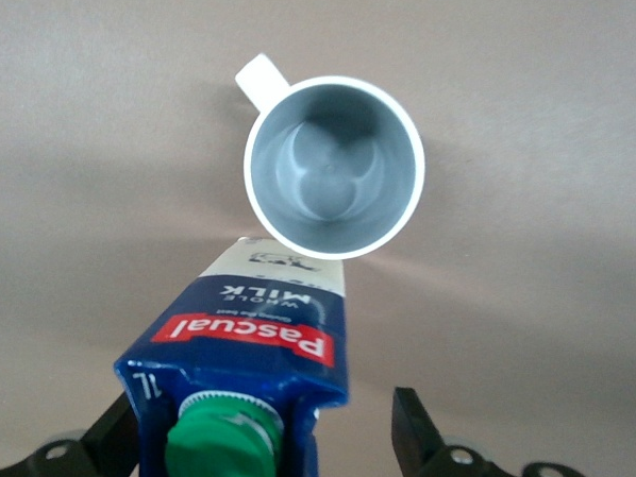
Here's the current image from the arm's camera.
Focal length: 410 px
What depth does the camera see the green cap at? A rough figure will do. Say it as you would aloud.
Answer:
eleven centimetres
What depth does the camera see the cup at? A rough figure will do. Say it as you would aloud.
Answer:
twenty-eight centimetres
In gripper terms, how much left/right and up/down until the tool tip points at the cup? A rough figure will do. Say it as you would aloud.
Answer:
three centimetres right; eleven centimetres up
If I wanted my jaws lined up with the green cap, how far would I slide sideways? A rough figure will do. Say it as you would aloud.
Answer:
one centimetre left
